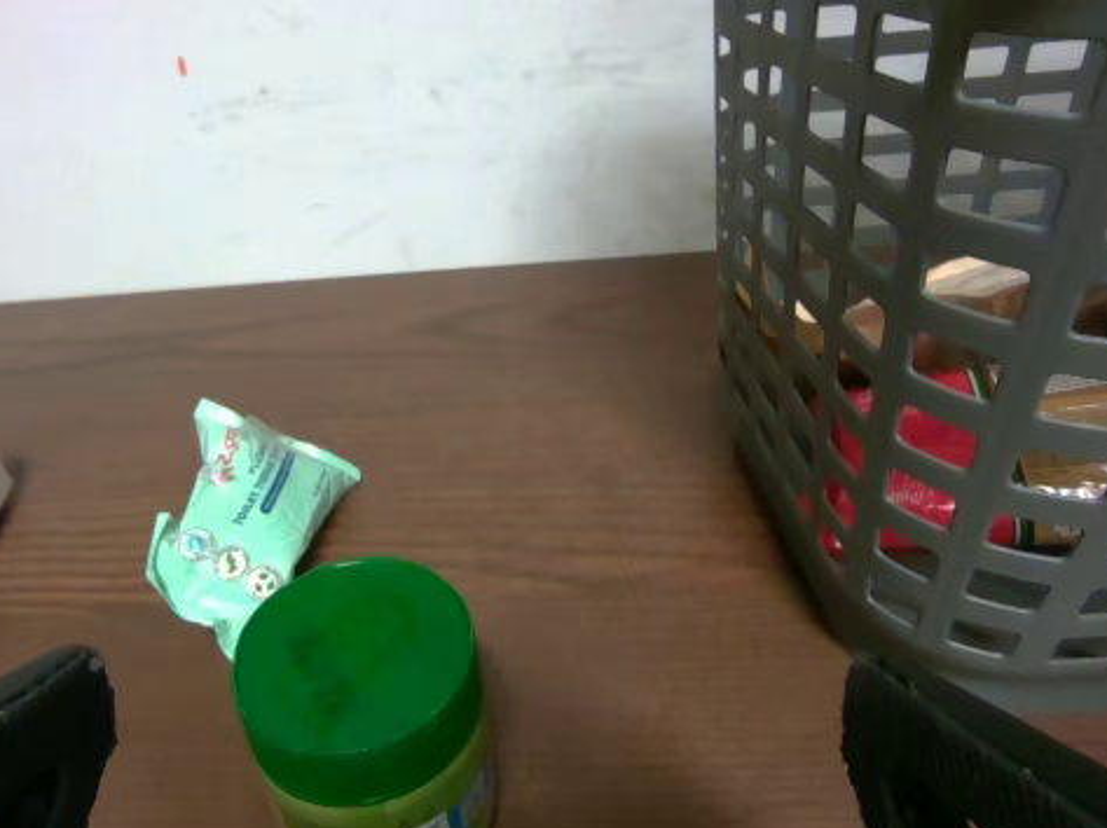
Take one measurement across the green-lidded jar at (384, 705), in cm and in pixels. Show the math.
Real span ≈ 6.2 cm
Edges: (244, 724), (483, 692)
Span in pixels = √((483 - 244)² + (724 - 692)²) = 241 px
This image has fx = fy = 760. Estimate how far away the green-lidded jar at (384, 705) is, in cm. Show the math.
Distance from the camera = focal length × real span / span in pixels = 760 × 6.2 / 241 = 19.6 cm
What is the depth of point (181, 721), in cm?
28.5
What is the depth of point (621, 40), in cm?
52.3
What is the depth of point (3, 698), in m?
0.078
